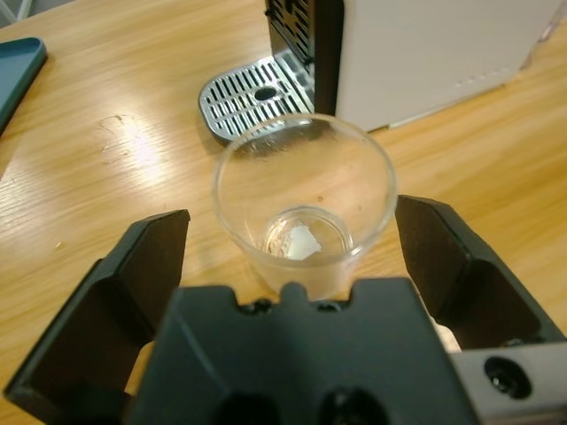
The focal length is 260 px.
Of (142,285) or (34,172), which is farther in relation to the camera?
(34,172)

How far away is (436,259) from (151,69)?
0.32 m

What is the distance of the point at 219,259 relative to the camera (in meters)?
0.18

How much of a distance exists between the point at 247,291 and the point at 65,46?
0.39 meters

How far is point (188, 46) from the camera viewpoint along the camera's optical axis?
28.8cm

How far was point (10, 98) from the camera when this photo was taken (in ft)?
0.83

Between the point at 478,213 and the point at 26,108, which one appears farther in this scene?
the point at 26,108

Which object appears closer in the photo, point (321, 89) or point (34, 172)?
point (321, 89)

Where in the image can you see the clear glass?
(303, 213)

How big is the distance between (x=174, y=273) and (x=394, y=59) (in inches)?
6.98

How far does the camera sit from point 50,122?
9.87 inches

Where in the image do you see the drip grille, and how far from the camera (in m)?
(258, 93), 0.212 m

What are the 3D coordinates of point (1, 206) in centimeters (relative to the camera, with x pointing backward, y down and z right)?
(-21.0, -1.9, -23.9)

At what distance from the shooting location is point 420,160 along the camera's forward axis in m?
0.20

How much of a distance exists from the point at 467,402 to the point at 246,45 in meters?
0.34

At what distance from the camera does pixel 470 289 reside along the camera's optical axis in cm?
7.4

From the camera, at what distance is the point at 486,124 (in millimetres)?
216

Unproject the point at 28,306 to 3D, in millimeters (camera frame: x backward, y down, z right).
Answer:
(-172, 52, -175)

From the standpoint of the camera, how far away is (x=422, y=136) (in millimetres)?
214
